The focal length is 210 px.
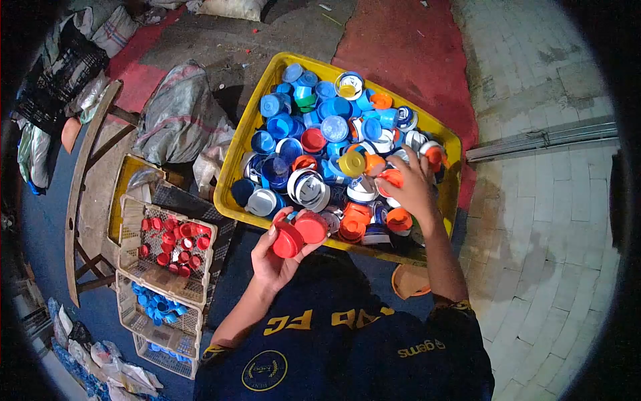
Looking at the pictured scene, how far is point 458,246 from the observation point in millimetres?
1636

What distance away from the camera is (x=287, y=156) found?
457 mm

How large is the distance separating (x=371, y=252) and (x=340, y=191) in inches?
6.32

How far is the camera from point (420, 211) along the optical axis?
1.221 feet

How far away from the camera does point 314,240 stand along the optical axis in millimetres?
336

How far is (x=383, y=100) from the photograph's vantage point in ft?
1.52

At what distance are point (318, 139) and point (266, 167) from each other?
13.8 cm

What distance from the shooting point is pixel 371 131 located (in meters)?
0.48

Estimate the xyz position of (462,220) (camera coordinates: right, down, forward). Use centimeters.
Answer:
(152.9, 18.9, 169.2)

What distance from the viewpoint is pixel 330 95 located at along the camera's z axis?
0.50m

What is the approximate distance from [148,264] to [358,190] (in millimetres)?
1033

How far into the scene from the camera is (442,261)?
1.135 ft

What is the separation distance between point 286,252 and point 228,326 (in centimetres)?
21.6

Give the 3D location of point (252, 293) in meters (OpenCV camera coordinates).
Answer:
(-0.116, 0.173, 0.348)

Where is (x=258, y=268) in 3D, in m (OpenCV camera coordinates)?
(-0.098, 0.118, 0.340)

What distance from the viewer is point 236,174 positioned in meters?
0.44
